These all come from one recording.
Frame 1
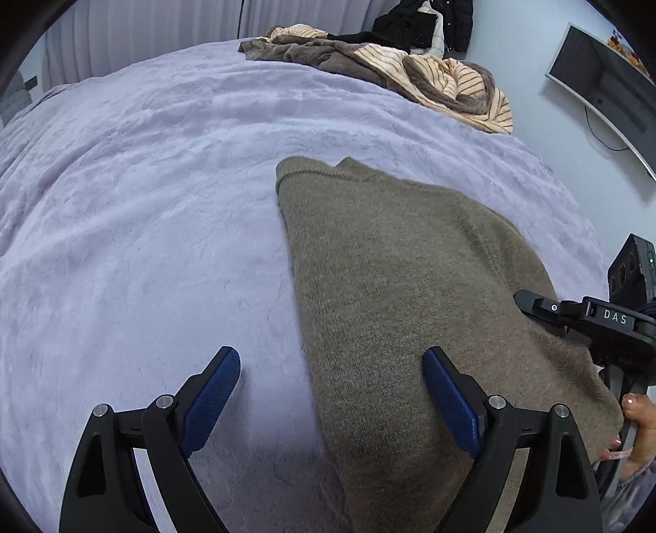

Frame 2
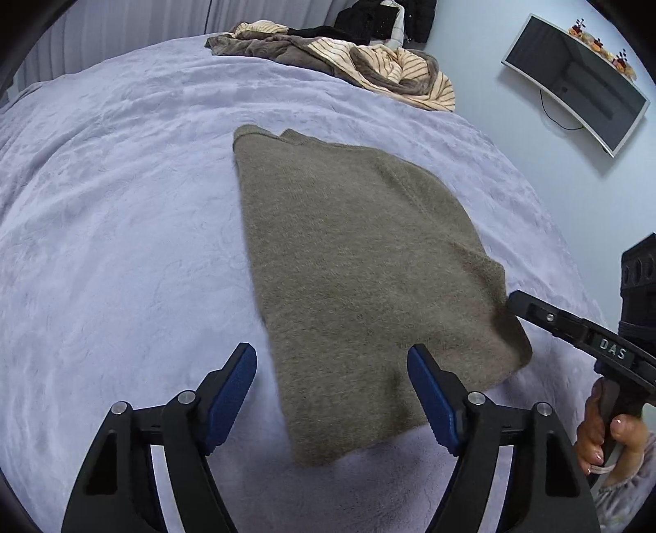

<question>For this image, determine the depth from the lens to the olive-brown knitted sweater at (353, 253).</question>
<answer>Looks like 15.7 centimeters.</answer>
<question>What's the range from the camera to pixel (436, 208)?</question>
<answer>About 23.4 centimeters from the camera.</answer>
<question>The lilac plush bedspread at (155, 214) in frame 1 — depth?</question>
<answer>17.3 centimeters from the camera.</answer>
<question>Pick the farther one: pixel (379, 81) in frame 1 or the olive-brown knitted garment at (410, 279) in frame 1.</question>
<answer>That would be pixel (379, 81) in frame 1.</answer>
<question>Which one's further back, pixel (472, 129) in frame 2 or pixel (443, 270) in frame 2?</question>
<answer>Probably pixel (472, 129) in frame 2.</answer>
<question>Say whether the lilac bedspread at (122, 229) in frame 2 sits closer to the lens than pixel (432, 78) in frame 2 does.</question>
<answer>Yes</answer>
